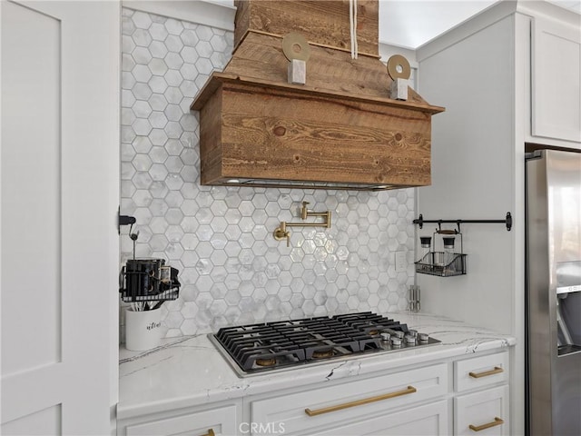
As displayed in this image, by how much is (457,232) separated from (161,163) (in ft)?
5.14

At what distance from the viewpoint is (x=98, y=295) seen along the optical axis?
3.67 ft

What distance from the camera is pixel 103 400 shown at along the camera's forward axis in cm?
114

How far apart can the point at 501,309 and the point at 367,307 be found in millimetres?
705

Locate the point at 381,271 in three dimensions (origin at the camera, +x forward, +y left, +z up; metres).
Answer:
(2.42, -0.55, -0.32)

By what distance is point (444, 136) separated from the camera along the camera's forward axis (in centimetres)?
231

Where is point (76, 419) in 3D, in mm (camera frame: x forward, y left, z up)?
(1081, 572, -538)

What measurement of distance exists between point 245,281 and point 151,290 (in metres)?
0.58

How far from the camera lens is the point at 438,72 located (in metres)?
2.36

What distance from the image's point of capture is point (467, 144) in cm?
217

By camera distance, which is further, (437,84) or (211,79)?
(437,84)

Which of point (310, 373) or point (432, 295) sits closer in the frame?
point (310, 373)

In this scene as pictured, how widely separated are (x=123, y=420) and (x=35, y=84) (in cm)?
98

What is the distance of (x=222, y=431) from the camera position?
1347mm

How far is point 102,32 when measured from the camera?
111 centimetres

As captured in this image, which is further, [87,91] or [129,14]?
[129,14]

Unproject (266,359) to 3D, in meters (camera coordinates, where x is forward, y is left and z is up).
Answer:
(1.53, 0.09, -0.53)

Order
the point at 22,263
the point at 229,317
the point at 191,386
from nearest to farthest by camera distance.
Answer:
the point at 22,263 → the point at 191,386 → the point at 229,317

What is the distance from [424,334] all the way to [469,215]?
710mm

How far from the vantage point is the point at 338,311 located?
89.7 inches

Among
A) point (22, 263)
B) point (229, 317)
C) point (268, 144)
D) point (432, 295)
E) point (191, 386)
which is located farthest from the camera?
point (432, 295)

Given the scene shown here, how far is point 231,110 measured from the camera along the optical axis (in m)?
1.56

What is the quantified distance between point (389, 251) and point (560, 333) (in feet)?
3.05
